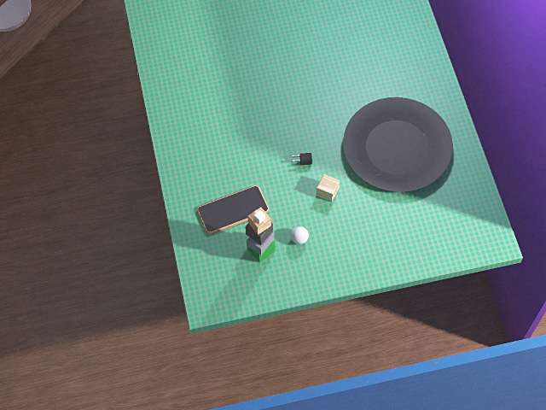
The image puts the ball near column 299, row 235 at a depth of 2.32 metres.
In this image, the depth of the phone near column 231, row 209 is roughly 2.39 metres.
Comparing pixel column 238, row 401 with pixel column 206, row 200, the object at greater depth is pixel column 238, row 401.
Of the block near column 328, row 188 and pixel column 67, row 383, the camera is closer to the block near column 328, row 188.
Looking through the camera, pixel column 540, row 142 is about 2.42 metres away.
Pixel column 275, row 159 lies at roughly 2.46 metres from the camera.
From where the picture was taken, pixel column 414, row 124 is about 2.49 metres away.
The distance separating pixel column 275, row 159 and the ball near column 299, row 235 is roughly 0.23 metres.
